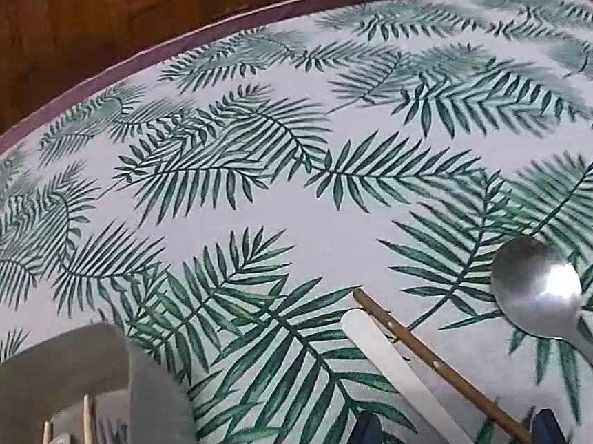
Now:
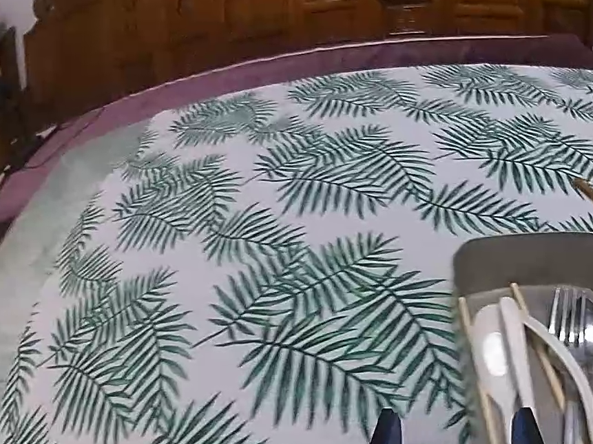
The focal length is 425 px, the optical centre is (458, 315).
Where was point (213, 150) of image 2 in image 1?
out of view
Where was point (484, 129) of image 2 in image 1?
[175, 128]
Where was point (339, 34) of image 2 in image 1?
[161, 30]
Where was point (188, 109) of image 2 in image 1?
out of view
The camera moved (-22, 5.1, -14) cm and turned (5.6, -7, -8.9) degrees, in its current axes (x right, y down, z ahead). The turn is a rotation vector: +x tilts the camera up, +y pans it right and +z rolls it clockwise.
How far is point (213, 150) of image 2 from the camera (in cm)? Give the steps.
Match in image 1: out of view, so can't triangulate
Depth by eye ≈ 45.4 cm
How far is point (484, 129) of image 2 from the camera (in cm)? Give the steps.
Match in image 1: (175, 128)
Lens distortion: too large to triangulate
Depth by eye ≈ 47.3 cm
